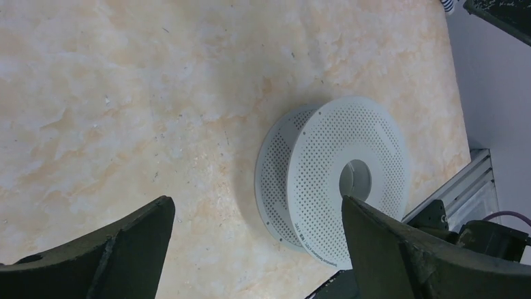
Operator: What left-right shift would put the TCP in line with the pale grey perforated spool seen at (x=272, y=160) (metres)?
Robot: right 0.019 metres
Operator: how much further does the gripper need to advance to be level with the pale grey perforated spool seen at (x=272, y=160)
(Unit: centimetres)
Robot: 15.3 centimetres
